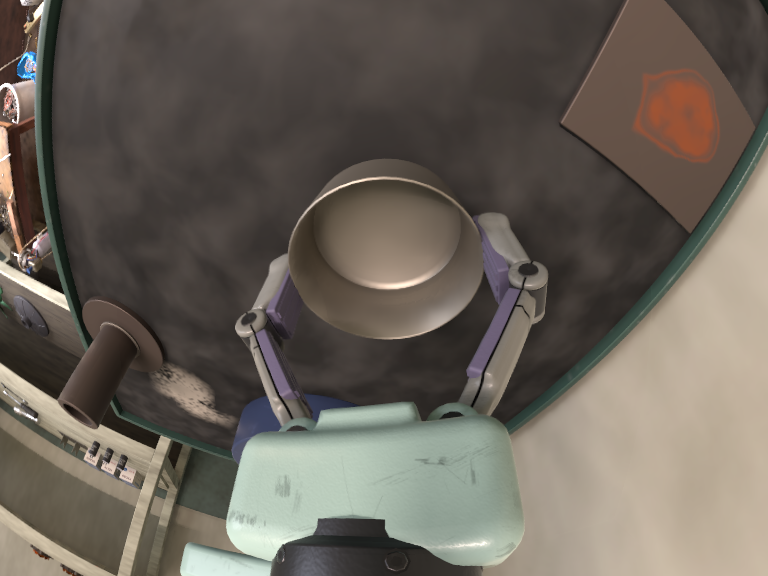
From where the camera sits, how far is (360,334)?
0.471 ft

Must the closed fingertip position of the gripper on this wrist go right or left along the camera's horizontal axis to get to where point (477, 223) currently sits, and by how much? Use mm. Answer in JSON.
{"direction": "right", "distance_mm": 33}

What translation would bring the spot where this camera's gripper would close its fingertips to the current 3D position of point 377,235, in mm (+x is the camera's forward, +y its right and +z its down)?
(19, -4, -13)

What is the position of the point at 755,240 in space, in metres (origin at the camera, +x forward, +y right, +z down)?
(0.132, 0.258, -0.033)

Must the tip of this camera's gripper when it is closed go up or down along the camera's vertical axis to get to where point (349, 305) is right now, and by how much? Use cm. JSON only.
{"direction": "down", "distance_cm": 1.8}

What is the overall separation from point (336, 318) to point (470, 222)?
69 mm

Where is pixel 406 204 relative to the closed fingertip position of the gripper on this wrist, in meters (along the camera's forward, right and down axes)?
(0.010, 0.008, -0.024)

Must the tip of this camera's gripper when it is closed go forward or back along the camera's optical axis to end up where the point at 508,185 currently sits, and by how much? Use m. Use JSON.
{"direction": "forward", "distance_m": 0.036}

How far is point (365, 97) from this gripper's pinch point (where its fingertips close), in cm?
7.8

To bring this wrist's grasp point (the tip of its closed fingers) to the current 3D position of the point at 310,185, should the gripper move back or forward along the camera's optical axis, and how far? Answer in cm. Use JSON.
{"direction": "forward", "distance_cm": 3.9}

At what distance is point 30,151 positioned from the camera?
0.934 metres

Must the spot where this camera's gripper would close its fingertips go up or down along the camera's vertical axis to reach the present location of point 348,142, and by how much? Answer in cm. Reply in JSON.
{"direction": "up", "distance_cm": 6.0}

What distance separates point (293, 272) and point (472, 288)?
0.069 metres

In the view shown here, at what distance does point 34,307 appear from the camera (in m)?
1.016

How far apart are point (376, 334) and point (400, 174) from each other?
70 millimetres

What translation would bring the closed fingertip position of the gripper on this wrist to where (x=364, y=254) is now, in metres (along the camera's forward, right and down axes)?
(0.026, -0.010, -0.005)

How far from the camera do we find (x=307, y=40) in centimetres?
12.1

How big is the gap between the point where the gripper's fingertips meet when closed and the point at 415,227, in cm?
2.6

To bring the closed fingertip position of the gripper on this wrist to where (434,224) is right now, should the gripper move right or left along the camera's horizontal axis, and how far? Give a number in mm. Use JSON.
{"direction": "right", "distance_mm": 21}

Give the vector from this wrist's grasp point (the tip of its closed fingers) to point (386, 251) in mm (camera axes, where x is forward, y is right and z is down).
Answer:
(25, 0, -6)
